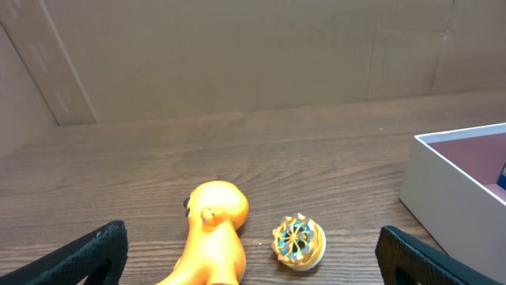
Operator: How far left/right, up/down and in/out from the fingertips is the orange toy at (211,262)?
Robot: 3.4 cm left, 10.4 cm down, 7.2 cm forward
